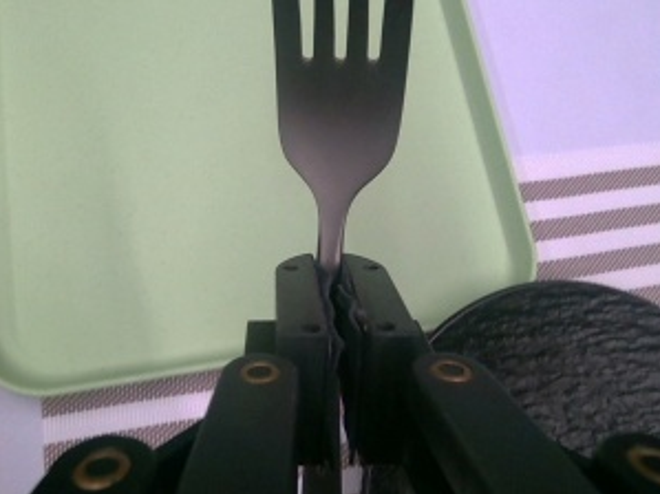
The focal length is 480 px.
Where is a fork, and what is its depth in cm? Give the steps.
Position in the image: (341, 93)
Endpoints: (281, 141), (396, 141)
Size in the image = 396 - 281 = 115 px
True size ~ 2.4 cm
Depth = focal length * true size / size in the image = 480 * 2.4 / 115 = 10.0 cm
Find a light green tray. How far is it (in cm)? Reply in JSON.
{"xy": [135, 199], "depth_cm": 23.3}
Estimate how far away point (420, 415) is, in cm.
6.7
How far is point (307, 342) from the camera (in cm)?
7.8
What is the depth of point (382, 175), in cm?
25.4
